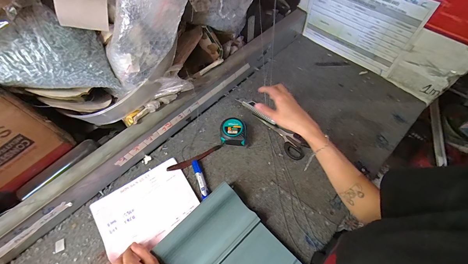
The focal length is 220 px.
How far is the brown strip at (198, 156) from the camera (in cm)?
51.8
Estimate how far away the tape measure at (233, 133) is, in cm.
53.6
